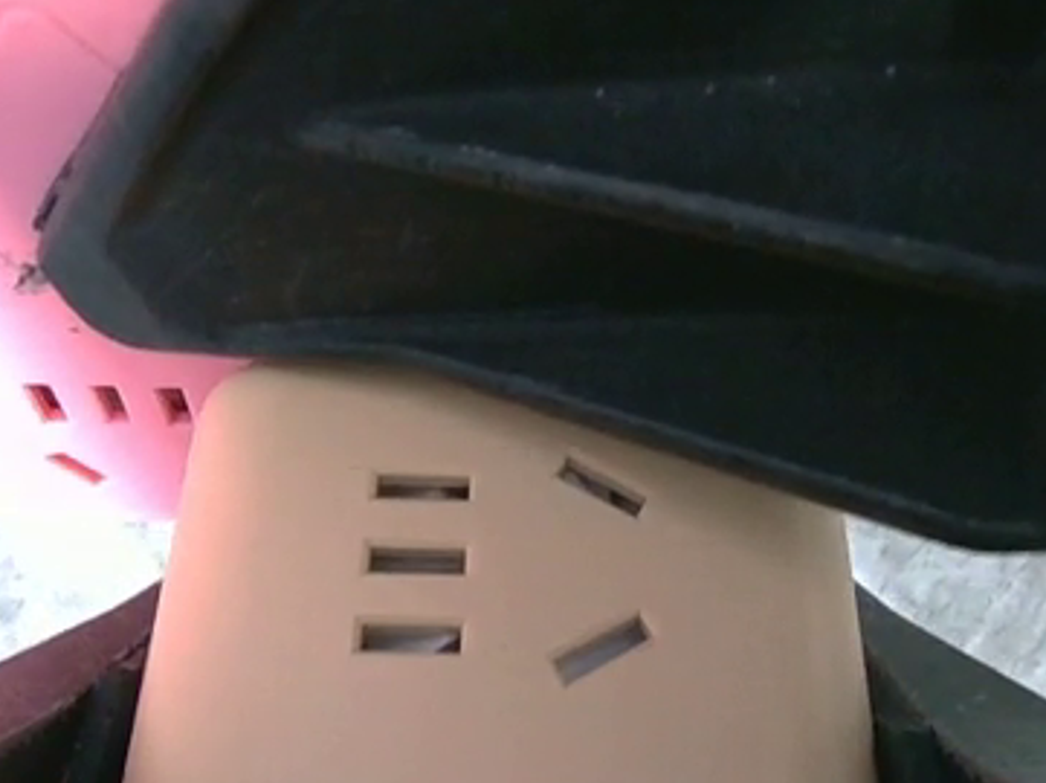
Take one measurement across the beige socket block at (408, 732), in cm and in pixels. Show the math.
Actual span ≈ 5.4 cm
Endpoints: (134, 732), (870, 732)
Apparent span = 870 - 134 = 736 px
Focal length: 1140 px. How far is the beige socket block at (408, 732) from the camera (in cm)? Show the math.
Distance = focal length * actual span / apparent span = 1140 * 5.4 / 736 = 8.4 cm
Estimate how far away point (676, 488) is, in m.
0.093
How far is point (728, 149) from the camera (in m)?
0.062
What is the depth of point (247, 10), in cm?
6.1
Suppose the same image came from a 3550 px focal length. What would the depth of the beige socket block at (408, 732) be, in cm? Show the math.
Distance = focal length * actual span / apparent span = 3550 * 5.4 / 736 = 26.0 cm
